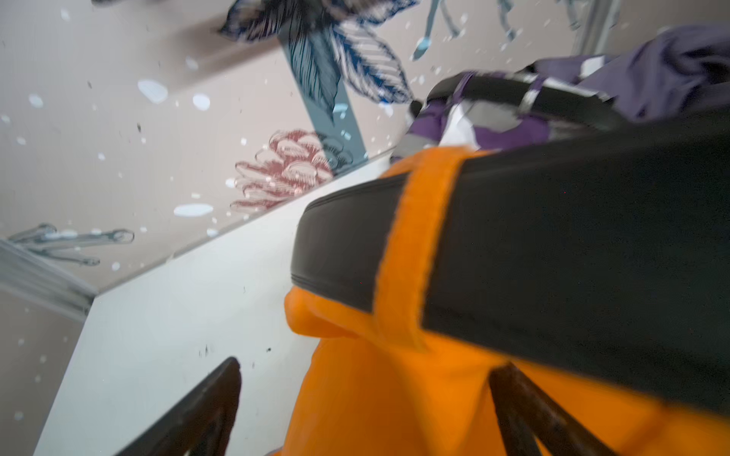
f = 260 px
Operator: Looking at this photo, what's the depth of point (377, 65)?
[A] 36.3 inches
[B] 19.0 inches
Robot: B
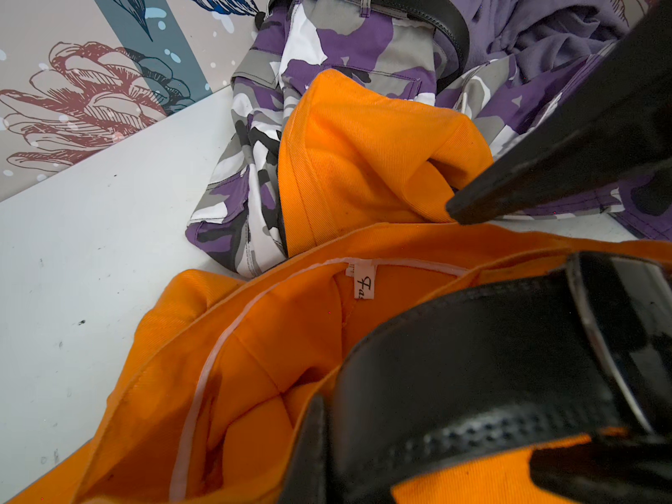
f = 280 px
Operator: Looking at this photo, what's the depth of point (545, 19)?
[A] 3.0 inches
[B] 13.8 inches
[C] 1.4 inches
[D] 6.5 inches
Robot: B
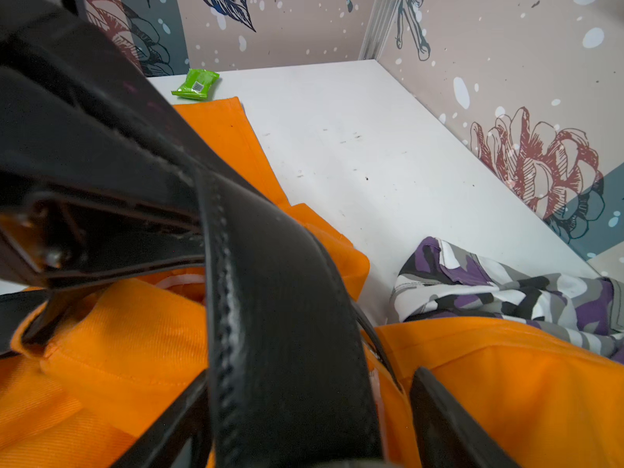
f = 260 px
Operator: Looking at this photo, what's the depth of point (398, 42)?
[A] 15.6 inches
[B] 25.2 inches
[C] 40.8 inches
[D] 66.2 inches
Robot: B
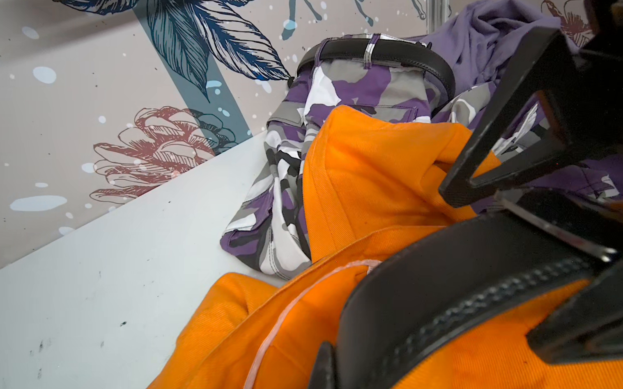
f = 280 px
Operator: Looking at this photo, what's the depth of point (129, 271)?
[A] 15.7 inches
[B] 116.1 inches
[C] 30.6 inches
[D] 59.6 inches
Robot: A
